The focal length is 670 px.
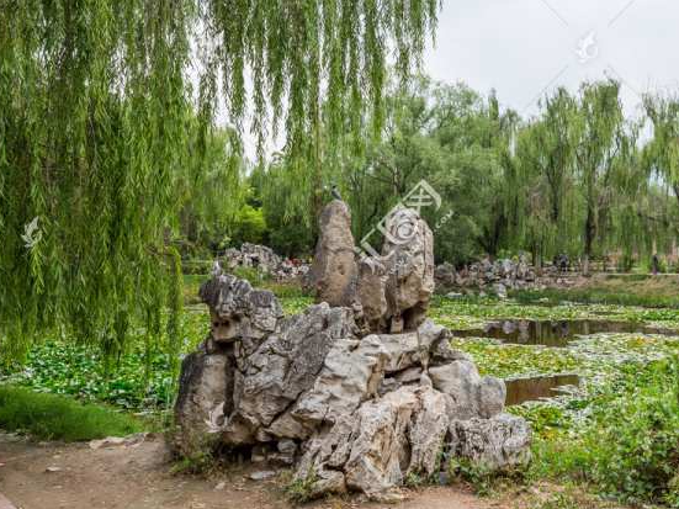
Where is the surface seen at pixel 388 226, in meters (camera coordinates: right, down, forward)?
(0.54, -0.31, 7.20)

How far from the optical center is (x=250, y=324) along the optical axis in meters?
5.79

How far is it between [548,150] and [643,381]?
1879 cm

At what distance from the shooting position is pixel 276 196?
29.0 meters

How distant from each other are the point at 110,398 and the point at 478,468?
5.54 metres

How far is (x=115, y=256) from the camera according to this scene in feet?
14.2

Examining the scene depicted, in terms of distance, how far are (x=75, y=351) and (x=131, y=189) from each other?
8211mm

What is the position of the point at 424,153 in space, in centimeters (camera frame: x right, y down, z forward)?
(319, -378, 2459)

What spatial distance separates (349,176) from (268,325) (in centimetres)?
1887

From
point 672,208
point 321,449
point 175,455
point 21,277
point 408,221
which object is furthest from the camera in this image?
point 672,208

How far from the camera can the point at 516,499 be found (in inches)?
181

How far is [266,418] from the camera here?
5.49m

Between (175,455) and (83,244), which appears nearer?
(83,244)

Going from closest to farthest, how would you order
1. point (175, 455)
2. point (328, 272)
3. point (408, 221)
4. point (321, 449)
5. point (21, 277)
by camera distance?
1. point (21, 277)
2. point (321, 449)
3. point (175, 455)
4. point (408, 221)
5. point (328, 272)

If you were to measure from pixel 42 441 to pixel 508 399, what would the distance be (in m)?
5.49

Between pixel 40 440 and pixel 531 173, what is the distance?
23061 mm

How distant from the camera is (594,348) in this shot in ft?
41.9

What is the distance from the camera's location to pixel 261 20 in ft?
16.1

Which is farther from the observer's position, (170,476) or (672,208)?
(672,208)

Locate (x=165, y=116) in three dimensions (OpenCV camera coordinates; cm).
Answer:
(-110, -89, 436)

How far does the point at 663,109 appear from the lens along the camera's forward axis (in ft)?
81.5

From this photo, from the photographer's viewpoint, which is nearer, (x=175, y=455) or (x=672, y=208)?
(x=175, y=455)

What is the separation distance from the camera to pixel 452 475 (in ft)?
16.5
